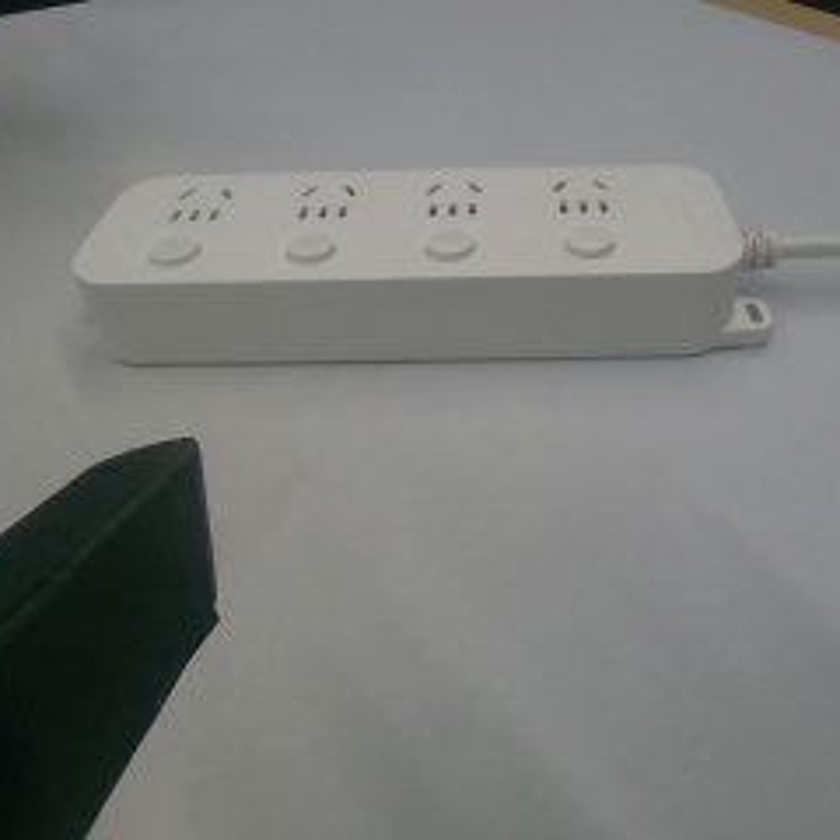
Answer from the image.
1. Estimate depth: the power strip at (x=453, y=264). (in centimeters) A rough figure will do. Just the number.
22
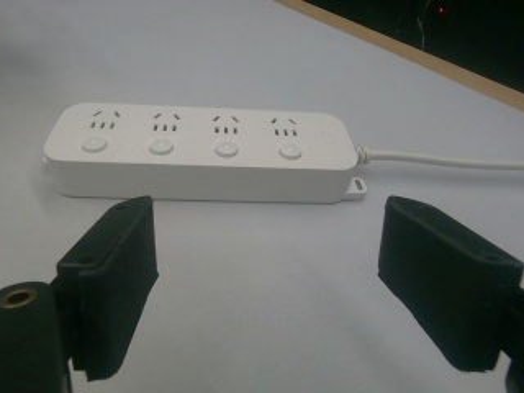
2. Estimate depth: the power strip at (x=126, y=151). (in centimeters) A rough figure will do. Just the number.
22
